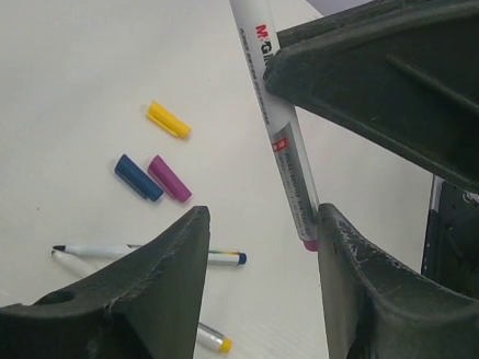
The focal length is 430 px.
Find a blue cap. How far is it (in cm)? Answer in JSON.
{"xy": [128, 171], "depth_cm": 31.3}
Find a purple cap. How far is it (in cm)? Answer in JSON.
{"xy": [160, 171], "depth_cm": 32.9}
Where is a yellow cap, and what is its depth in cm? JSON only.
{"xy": [157, 112], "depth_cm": 35.9}
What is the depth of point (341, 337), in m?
0.10
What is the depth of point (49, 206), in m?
0.28
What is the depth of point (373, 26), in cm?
11.7
